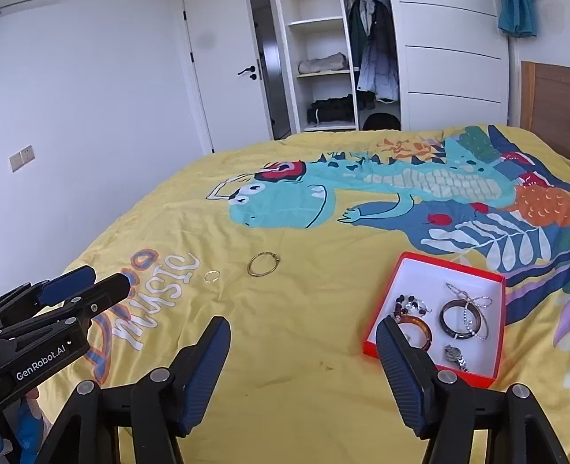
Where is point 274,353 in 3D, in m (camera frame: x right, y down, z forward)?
(-0.018, 0.183, 0.385)

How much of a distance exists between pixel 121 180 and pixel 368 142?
5.405 feet

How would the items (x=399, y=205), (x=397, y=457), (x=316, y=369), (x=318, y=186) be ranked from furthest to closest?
(x=318, y=186) > (x=399, y=205) > (x=316, y=369) > (x=397, y=457)

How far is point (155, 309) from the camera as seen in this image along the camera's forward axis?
49.9cm

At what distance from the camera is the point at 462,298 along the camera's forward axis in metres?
0.385

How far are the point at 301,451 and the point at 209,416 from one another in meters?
0.136

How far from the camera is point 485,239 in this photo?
1.570 feet

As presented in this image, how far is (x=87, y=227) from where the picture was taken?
56.29 inches

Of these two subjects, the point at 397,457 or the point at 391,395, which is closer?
the point at 397,457

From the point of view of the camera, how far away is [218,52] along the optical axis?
1851 millimetres

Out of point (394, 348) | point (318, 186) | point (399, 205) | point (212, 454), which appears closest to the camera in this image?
point (394, 348)

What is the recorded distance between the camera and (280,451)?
0.830ft

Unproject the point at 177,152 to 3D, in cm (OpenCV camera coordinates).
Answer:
(-96.8, -71.6, 223.8)

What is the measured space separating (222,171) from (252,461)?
108.6 cm

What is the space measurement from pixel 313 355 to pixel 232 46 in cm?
217.8

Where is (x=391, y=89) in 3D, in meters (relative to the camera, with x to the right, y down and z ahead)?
(0.614, -0.862, 1.385)

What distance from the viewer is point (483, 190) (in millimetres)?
652

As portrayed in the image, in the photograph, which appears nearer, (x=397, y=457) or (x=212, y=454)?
(x=397, y=457)

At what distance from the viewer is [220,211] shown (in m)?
0.813

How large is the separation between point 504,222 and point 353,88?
1.319 m

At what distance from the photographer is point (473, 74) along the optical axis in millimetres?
1130

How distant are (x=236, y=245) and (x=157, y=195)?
2.228ft

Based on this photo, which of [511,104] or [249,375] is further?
[511,104]
